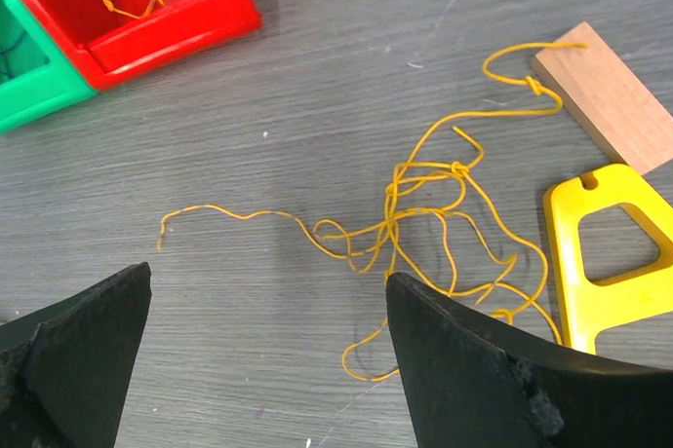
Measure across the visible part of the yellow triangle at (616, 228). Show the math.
True size ≈ 7.3 cm
Edge pixels: (607, 166), (630, 323)
Apparent size = √((630 - 607)² + (323 - 166)²) = 159 px
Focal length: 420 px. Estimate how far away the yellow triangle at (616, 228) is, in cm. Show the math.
Distance from the camera = focal length · true size / apparent size = 420 · 7.3 / 159 = 19.3 cm
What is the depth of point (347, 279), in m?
0.25
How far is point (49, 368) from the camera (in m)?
0.09
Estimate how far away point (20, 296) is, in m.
0.34
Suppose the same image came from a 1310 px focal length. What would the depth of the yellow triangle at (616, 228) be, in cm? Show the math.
Distance from the camera = focal length · true size / apparent size = 1310 · 7.3 / 159 = 60.1 cm
